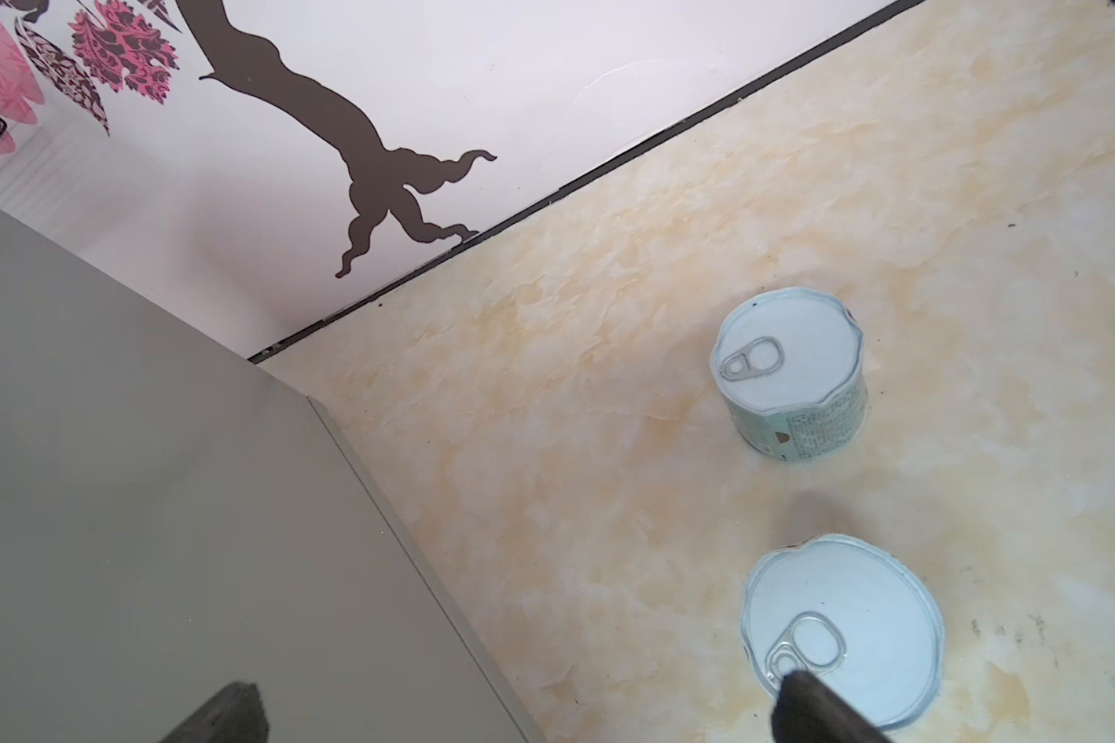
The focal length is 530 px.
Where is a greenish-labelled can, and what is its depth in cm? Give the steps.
Location: (786, 358)
Edges: (783, 289), (794, 460)
Size in the image = sqrt((794 - 783)^2 + (460 - 289)^2) = 171 px
Real size: about 9.1 cm
Distance = focal length * real size / size in the image = 530 * 9.1 / 171 = 28.2 cm
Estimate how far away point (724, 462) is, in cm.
33.6
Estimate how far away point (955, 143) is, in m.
0.35
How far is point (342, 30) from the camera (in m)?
0.47
